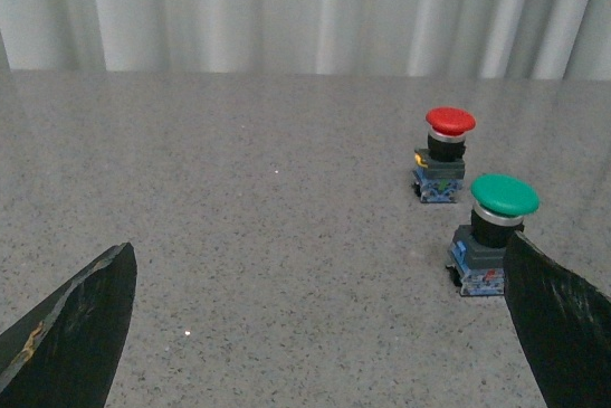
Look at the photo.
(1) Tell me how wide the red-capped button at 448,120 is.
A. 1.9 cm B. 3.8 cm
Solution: B
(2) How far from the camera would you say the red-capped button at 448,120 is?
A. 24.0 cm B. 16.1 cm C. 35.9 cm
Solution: C
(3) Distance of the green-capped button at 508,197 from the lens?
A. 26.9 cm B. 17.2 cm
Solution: A
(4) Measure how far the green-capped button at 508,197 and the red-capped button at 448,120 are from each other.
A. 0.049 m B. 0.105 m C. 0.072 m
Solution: B
